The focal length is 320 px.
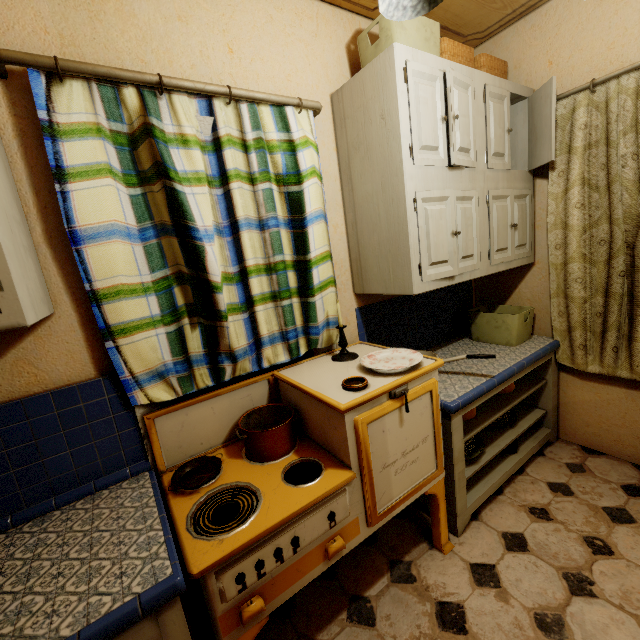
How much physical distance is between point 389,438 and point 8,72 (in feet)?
6.30

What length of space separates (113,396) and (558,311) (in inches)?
104

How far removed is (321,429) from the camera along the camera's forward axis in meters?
1.40

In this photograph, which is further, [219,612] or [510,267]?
[510,267]

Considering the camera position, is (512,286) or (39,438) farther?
(512,286)

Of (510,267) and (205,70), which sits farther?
(510,267)

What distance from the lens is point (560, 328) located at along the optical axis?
2193mm

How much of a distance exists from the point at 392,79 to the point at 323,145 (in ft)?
1.56

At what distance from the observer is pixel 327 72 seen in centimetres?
176

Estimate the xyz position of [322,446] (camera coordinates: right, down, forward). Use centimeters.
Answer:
(1, 57, 143)

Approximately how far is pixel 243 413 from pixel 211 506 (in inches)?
18.4

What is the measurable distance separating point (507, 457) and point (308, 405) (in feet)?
5.12

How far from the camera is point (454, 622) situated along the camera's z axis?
4.52 ft

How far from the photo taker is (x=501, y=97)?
188 cm

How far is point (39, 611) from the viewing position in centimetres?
84

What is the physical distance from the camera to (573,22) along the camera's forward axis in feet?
6.17

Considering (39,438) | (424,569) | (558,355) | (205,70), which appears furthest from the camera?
(558,355)

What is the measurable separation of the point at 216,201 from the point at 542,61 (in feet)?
7.41

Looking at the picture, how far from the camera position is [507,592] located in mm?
1465

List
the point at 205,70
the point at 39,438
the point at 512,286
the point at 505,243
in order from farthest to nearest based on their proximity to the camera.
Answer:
the point at 512,286 → the point at 505,243 → the point at 205,70 → the point at 39,438

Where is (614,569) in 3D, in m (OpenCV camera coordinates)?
(1.38, 1.17, 1.50)

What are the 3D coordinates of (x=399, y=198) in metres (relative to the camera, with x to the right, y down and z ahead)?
(0.39, -0.59, 1.56)

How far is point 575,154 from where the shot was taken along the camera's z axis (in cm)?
192
